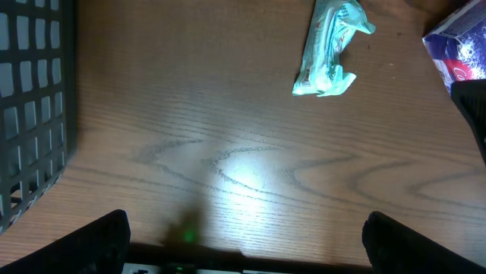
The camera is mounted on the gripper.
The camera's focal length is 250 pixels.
<question>Would the gripper have to move left or right to meet the teal packet at (339, 19)?</question>
<answer>right</answer>
<question>What's the hand-relative offset to the package at (454, 43)? [m] A rough figure will do. Digits only. Count right and up and forward as positive.</question>
<answer>0.22, 0.05, 0.21</answer>
<question>What's the image-vertical offset of the teal packet at (339, 19) from the gripper's line in the wrist camera? [m] A rough figure will do. Digits only. Use signs: + is up.</question>
<answer>0.07</answer>
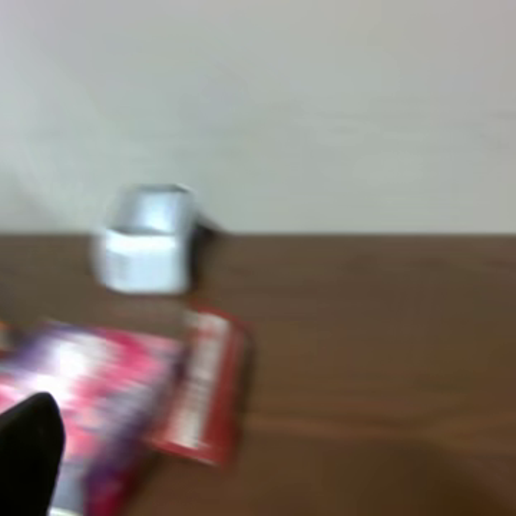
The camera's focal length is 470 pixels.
<question>Would the gripper have to move left or right to meet the package at (195, 435)?</question>
<answer>left</answer>
<question>What's the image-vertical offset of the package at (195, 435) from the gripper's line in the wrist camera? [m] A rough figure will do. Digits only. Positive means up.</question>
<answer>-0.16</answer>
